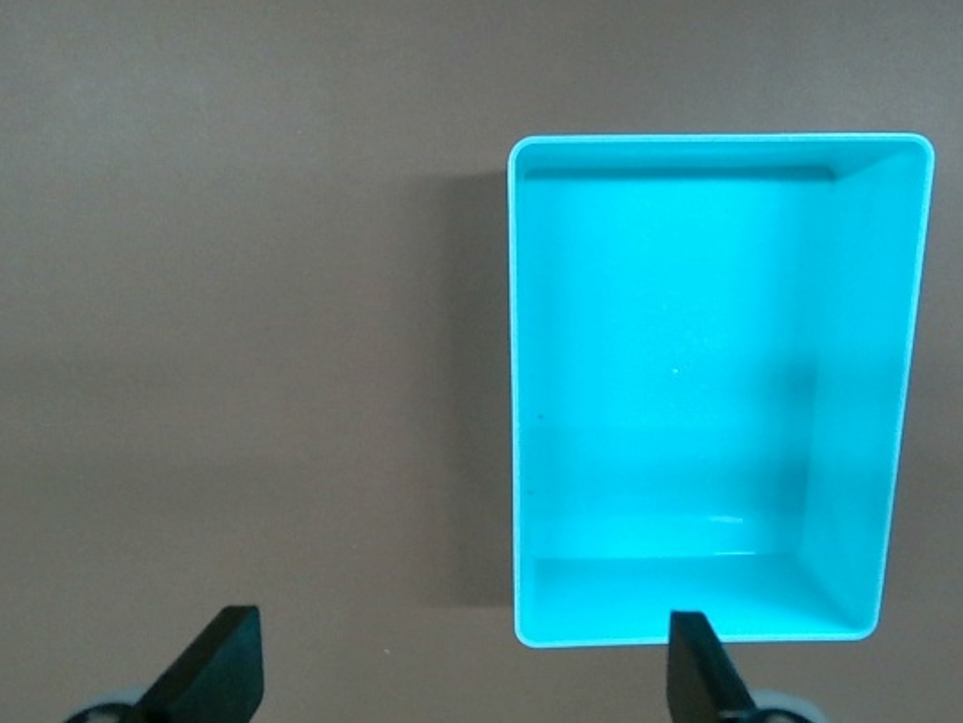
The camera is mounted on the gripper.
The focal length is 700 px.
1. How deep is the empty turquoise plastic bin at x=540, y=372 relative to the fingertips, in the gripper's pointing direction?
About 14 in, forward only.
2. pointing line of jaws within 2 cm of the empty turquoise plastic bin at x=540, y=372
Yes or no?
no
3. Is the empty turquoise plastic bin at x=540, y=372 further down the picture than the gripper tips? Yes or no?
No.
